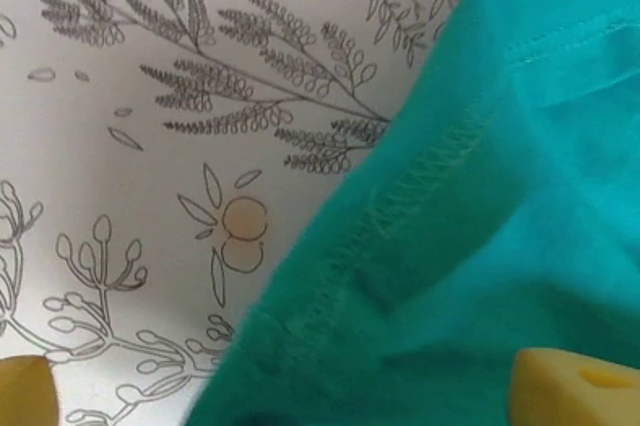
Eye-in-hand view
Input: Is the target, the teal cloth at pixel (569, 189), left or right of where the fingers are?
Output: Right
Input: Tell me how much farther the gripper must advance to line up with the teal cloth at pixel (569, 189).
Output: 2.2 in
